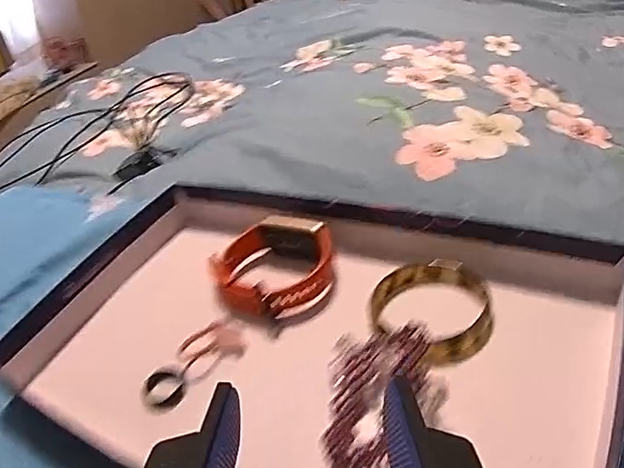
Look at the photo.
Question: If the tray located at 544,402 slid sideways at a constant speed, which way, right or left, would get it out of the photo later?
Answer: Left.

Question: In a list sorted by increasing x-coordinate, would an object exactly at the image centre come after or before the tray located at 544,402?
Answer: Before.

